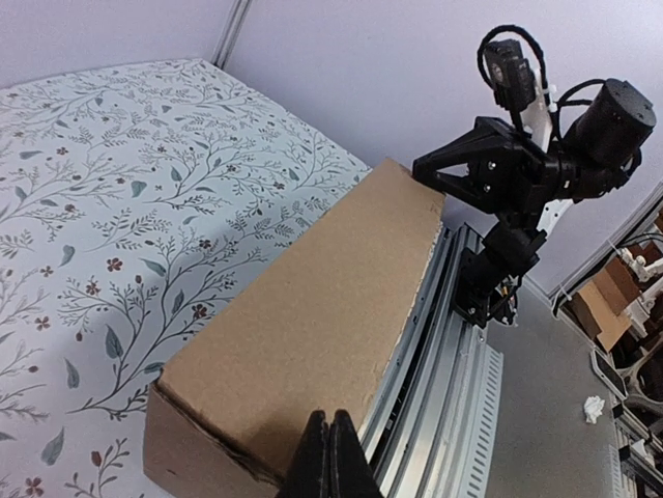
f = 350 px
Q: Let me know the depth of the spot at pixel (225, 55).
[a] 59.5in
[b] 32.0in
A: b
Q: Depth estimate for the spot at pixel (291, 208), please.
[a] 6.1in
[b] 10.8in
[c] 34.6in
[d] 19.4in
A: d
Q: The spot at pixel (510, 91) nearer to the lens than the spot at pixel (528, 316)?
[a] Yes
[b] No
A: a
